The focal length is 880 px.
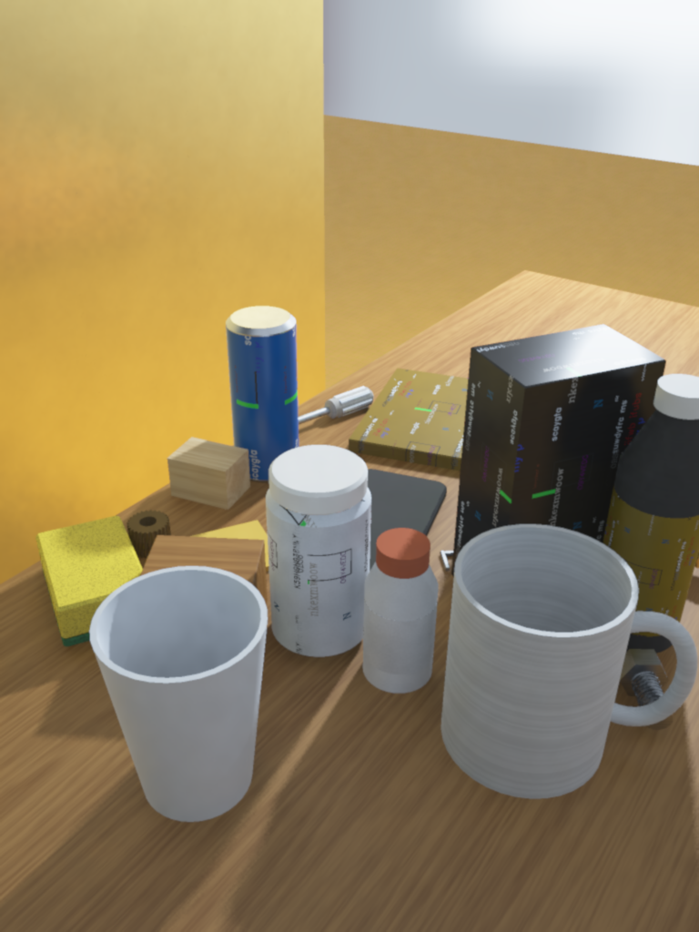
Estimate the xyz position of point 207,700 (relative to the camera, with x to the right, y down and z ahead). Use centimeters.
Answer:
(-6.3, 10.4, 39.2)

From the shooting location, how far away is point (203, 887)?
0.414 metres

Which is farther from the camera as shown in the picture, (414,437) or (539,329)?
(539,329)

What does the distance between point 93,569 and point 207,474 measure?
0.441 ft

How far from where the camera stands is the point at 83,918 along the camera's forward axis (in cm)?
40.0

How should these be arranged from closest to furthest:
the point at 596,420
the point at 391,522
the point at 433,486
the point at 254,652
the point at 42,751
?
the point at 254,652, the point at 42,751, the point at 596,420, the point at 391,522, the point at 433,486

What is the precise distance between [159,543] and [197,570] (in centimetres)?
12.3

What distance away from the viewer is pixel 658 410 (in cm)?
48.8

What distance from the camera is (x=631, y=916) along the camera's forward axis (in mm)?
403

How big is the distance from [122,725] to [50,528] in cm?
71.8

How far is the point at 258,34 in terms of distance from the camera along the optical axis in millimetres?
1119

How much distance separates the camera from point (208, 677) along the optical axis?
0.383 meters

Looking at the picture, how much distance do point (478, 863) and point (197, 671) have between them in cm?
17.1

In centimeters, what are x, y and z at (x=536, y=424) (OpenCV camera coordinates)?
(10.5, -2.3, 49.9)

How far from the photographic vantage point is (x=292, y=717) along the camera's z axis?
1.653ft

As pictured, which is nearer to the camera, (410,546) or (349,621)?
(410,546)

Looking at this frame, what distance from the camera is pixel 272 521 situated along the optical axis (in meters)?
0.504
